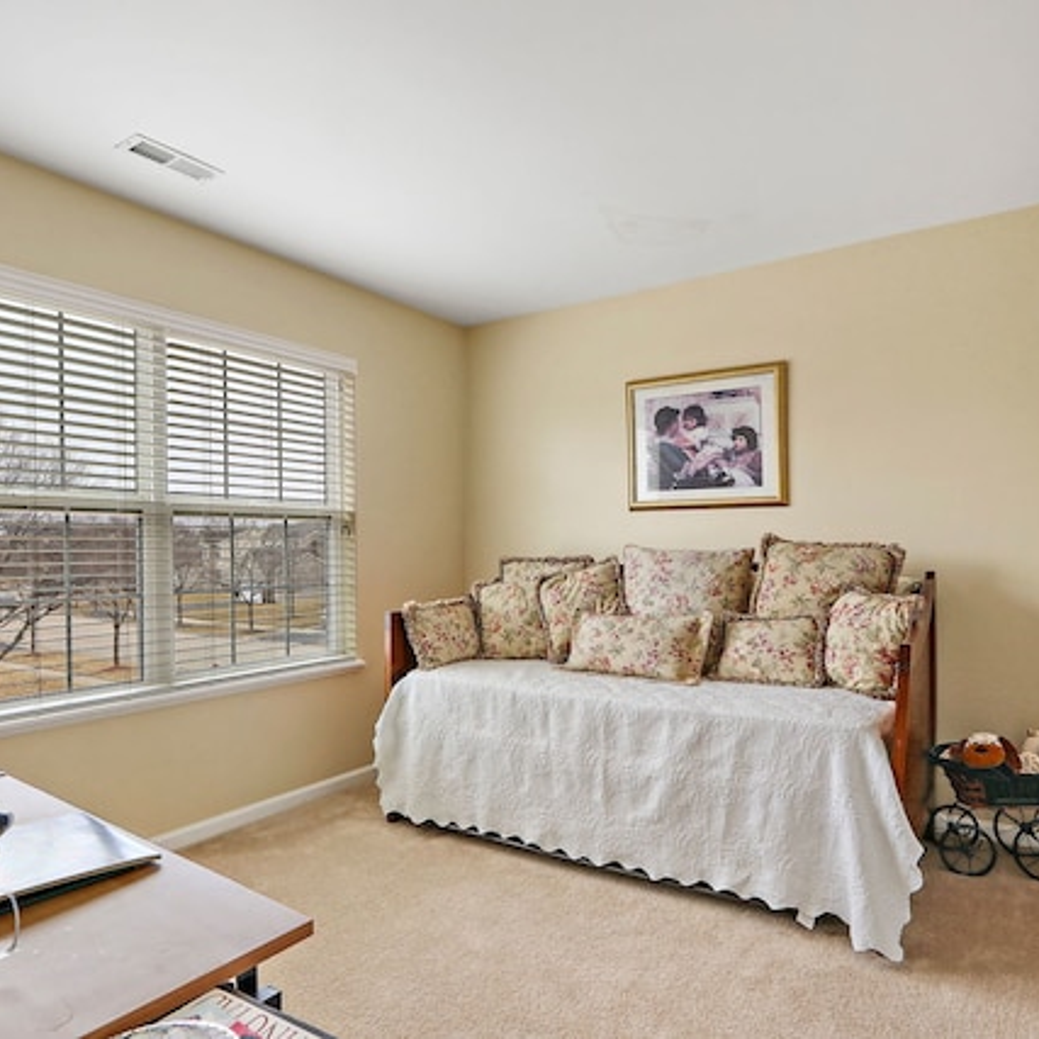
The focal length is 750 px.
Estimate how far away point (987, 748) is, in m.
2.635
